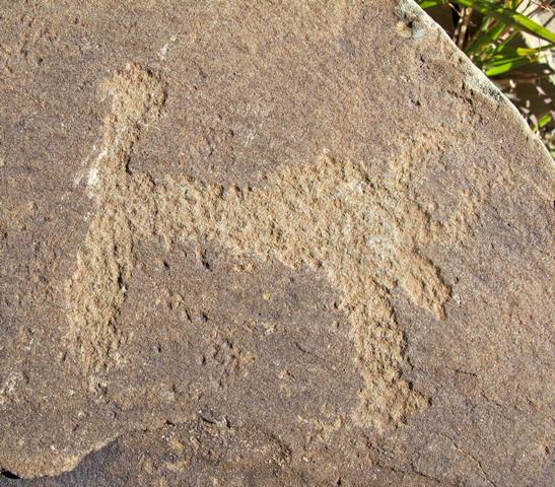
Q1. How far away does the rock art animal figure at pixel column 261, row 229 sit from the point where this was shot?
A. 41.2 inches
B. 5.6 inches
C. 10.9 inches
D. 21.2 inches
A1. D

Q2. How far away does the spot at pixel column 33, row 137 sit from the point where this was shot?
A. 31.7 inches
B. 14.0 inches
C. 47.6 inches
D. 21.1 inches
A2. D

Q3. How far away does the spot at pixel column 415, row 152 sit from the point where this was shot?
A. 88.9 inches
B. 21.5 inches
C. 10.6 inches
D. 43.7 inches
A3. B

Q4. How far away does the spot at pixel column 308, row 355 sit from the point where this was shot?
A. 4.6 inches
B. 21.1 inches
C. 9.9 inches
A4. B

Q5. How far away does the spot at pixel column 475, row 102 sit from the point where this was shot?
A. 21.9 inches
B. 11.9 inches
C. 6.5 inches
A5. A

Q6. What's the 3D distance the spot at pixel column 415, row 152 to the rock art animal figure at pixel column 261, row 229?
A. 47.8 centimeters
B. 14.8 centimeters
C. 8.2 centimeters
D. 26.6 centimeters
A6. C

